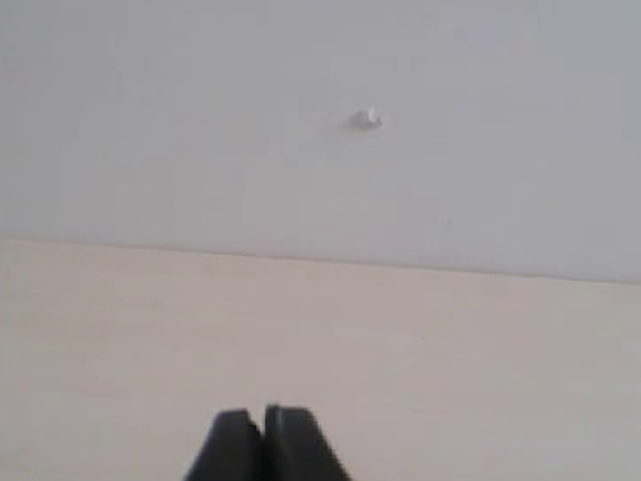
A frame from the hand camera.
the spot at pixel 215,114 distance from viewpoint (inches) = 25.5
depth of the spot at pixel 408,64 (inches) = 25.4
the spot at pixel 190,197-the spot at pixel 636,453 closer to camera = spot at pixel 636,453
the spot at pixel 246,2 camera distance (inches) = 24.2
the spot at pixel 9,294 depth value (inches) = 23.0
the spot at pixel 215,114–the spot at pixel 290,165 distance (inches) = 2.8
